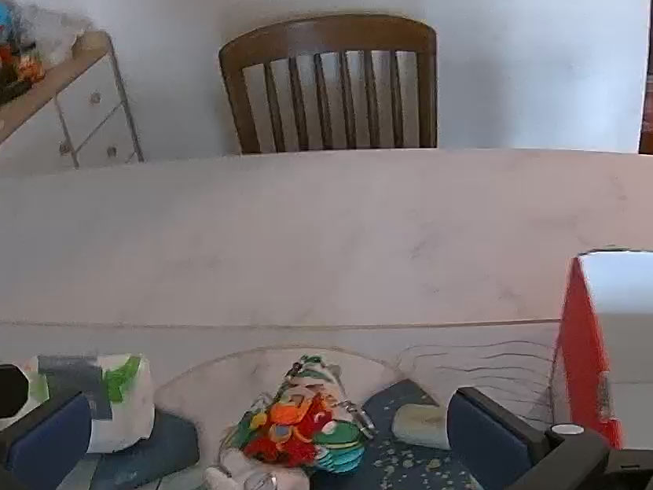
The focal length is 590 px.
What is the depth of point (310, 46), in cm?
115.2
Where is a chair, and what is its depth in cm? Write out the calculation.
Position in the image: (329, 84)
Edges: (224, 86), (436, 78)
Apparent size = √((436 − 224)² + (86 − 78)²) = 212 px
Actual size ≈ 43.8 cm
Distance from the camera = focal length × actual size / apparent size = 590 × 43.8 / 212 = 121.9 cm
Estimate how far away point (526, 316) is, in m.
0.421
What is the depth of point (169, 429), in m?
0.392
